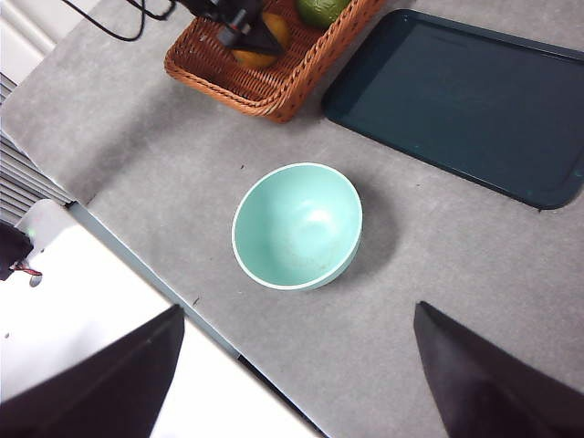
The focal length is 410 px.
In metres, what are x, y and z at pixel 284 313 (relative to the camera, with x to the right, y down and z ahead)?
(-0.014, 0.090, 0.386)

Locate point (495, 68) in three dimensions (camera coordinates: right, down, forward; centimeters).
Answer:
(19.6, -15.0, 41.5)

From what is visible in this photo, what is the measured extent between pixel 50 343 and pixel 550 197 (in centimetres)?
51.8

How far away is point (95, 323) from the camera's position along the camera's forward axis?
1.462 ft

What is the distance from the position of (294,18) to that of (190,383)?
1.474ft

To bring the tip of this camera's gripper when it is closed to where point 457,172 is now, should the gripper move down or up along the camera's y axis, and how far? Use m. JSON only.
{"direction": "up", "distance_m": 0.072}

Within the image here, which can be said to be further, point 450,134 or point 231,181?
point 231,181

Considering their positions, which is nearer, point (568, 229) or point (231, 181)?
point (568, 229)

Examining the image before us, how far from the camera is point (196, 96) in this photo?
0.55m

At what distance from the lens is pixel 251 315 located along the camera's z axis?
15.56 inches

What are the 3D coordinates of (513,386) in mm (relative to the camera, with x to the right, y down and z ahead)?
(40, 31, 77)

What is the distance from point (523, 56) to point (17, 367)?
625mm

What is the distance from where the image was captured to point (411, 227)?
1.247 feet

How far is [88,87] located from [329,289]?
0.50 metres

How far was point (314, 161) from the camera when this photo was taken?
0.45m

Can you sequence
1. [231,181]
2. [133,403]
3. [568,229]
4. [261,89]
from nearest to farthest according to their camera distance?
1. [133,403]
2. [568,229]
3. [231,181]
4. [261,89]

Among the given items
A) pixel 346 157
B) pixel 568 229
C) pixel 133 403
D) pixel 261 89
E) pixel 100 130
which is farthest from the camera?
pixel 100 130

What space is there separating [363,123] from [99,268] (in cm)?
34.0

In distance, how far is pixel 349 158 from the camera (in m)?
0.43

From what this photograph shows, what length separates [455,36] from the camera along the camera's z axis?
0.45 m

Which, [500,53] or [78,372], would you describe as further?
[500,53]

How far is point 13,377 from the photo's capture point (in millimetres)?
449

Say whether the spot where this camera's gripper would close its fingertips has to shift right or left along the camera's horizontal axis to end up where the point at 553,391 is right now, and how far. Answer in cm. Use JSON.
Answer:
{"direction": "right", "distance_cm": 4.5}

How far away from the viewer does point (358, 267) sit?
1.251 ft

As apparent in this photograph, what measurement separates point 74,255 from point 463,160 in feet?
1.47

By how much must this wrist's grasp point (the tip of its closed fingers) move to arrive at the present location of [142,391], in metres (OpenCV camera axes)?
(-0.037, 0.011, -0.027)

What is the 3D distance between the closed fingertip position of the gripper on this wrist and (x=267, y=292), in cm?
28.2
